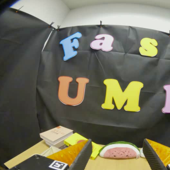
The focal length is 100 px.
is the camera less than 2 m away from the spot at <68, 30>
Yep
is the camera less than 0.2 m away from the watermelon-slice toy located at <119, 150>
Nope
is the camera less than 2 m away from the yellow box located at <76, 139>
Yep
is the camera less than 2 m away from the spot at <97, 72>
Yep
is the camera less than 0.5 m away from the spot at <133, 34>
Nope
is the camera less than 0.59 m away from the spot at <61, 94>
Nope
